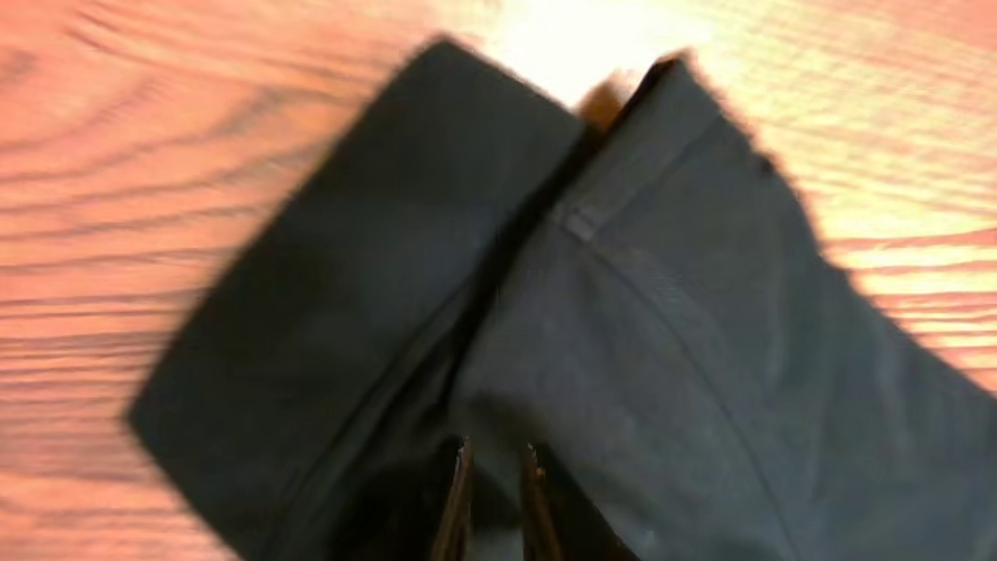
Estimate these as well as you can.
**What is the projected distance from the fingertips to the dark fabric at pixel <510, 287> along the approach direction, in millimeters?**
67

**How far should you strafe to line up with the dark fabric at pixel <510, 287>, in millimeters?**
right by 4

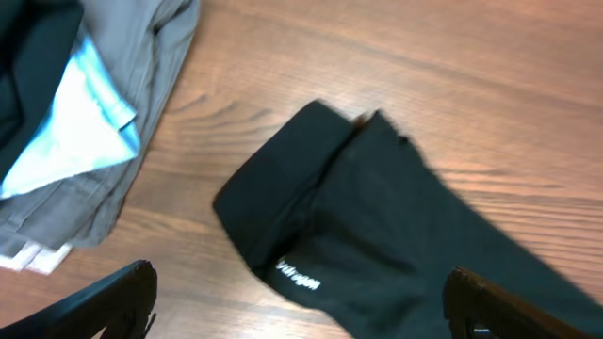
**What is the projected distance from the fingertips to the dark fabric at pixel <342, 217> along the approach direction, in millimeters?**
178

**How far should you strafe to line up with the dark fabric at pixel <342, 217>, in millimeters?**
right by 39

